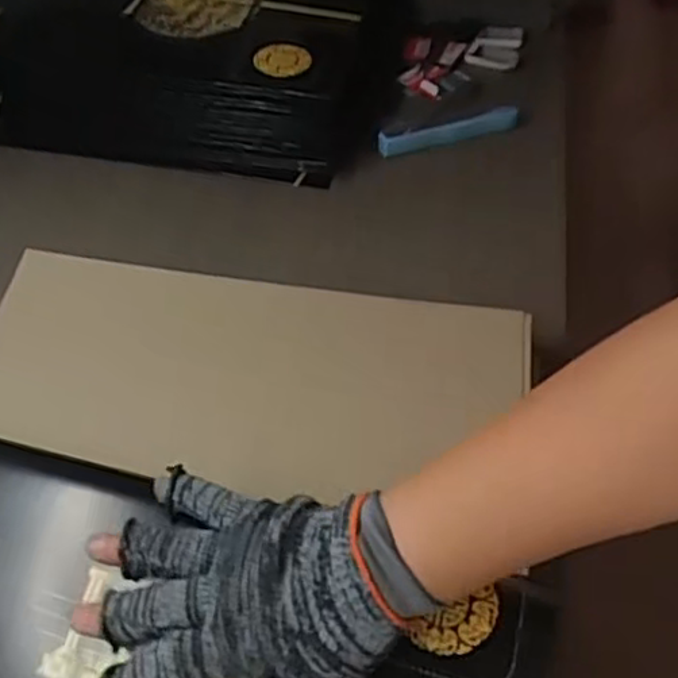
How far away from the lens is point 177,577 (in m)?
0.424

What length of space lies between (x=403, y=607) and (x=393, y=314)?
0.912ft

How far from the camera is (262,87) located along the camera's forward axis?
2.448 ft

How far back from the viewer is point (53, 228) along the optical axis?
33.17 inches

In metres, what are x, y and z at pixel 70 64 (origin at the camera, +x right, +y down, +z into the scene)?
(-0.258, -0.265, 0.767)

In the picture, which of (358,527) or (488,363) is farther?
(488,363)

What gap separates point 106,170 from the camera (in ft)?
2.679

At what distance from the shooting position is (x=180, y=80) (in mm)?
759

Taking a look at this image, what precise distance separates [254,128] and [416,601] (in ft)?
1.699

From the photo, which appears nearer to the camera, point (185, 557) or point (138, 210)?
point (185, 557)

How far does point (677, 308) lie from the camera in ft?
1.197

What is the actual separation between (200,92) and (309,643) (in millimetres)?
542

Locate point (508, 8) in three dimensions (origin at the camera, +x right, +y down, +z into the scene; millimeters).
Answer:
(207, -403, 1000)

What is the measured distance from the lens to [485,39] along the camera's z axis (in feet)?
3.035

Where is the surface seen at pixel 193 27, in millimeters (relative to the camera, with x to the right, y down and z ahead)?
(-145, -311, 802)

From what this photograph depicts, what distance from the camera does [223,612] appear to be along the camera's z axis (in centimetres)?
39.1

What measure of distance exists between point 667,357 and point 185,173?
56.3 centimetres

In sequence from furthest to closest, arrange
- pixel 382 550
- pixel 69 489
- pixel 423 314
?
pixel 423 314 → pixel 69 489 → pixel 382 550

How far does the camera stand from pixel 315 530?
1.339 ft

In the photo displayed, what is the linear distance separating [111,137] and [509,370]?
1.493ft

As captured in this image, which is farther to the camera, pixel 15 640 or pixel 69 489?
pixel 69 489

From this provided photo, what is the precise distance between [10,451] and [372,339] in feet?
0.892

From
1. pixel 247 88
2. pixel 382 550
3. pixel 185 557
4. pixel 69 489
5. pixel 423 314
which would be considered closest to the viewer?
pixel 382 550
